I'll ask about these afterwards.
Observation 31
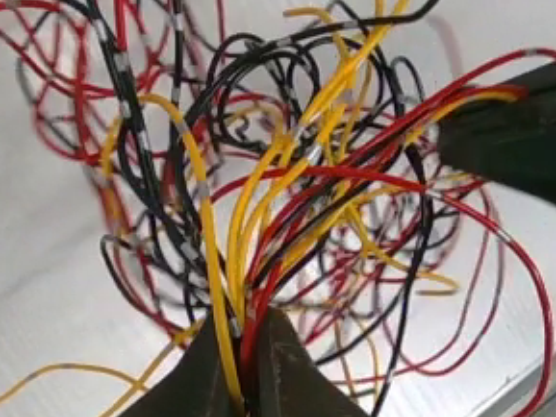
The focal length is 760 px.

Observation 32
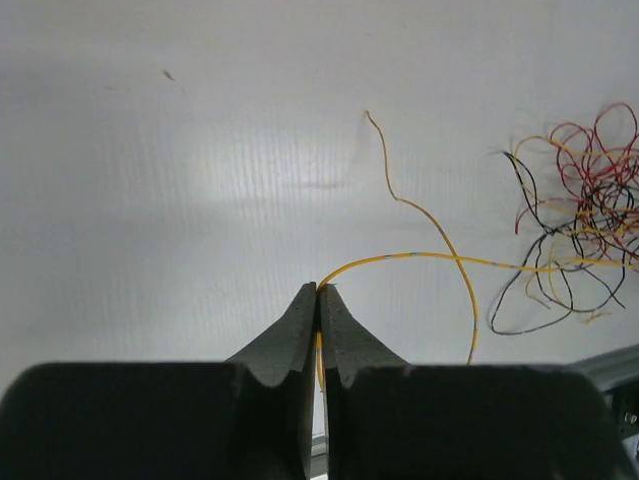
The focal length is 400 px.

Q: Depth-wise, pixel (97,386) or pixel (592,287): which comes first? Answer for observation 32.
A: pixel (97,386)
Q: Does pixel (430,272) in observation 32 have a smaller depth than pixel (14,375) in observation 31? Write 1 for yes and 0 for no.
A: 0
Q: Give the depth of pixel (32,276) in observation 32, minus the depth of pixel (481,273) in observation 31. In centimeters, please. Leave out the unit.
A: -8.2
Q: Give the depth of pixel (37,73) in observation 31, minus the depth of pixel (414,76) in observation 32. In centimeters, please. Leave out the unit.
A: -5.8
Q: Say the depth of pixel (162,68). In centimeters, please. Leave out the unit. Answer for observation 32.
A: 23.1
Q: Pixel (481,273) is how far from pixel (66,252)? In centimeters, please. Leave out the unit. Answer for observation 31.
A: 16.6
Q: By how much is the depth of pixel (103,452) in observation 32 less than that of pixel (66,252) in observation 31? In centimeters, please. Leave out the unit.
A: 21.5
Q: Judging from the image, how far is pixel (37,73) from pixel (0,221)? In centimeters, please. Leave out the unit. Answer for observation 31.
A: 4.8
